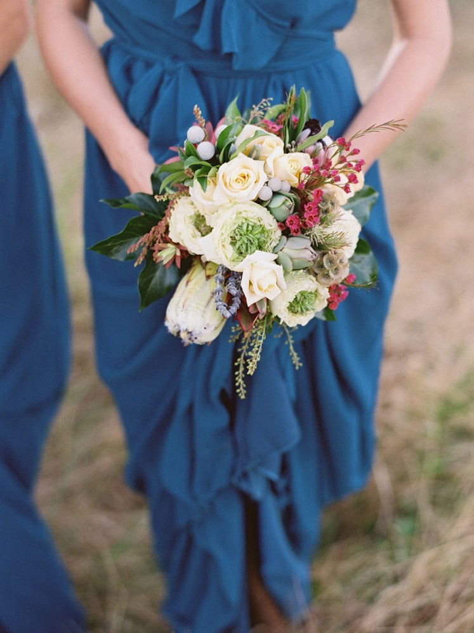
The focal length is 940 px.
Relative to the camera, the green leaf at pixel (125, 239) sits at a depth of 1.006m.
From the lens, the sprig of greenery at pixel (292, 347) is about 1.024m away.
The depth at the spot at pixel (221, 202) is 0.921m.
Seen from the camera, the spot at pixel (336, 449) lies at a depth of 1.328m.
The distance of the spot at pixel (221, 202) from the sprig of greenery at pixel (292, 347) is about 0.194m.
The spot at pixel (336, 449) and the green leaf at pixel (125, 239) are 0.495m apart.
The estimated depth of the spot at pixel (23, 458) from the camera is 1.404m.
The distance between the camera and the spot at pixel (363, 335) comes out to 1.253m.
